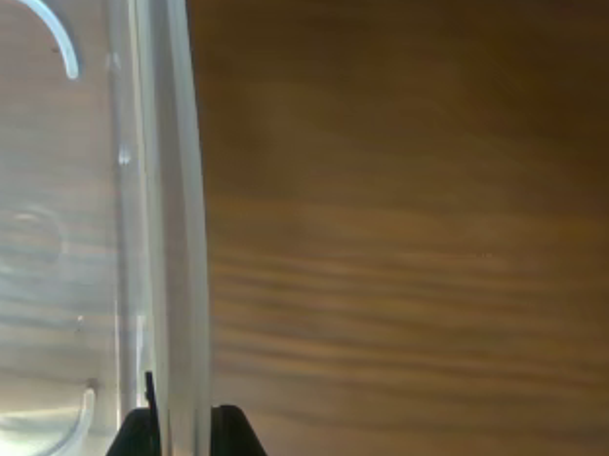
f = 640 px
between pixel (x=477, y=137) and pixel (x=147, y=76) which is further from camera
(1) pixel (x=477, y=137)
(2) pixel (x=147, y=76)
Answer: 1
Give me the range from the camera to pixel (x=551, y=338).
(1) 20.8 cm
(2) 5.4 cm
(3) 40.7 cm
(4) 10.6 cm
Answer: 1
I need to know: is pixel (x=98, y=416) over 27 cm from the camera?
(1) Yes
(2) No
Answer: 2
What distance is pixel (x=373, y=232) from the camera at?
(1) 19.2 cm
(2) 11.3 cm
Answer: 1
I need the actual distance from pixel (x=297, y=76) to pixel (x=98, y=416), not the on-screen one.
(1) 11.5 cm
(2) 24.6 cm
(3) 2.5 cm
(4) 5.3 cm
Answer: 1
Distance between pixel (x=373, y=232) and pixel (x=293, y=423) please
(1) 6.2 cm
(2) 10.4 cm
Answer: 1
